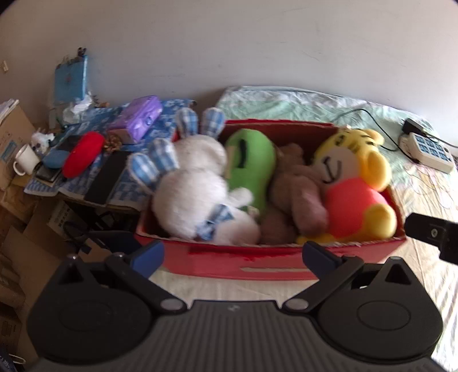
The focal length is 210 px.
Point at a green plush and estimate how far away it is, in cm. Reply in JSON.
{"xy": [251, 165], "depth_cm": 25.7}
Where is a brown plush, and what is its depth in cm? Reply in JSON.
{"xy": [294, 192], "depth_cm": 24.2}
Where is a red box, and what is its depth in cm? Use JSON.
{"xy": [257, 261], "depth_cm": 20.0}
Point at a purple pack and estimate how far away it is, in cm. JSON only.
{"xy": [140, 119], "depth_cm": 49.8}
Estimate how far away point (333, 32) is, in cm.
43.1
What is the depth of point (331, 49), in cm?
47.5
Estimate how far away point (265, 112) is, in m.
0.534
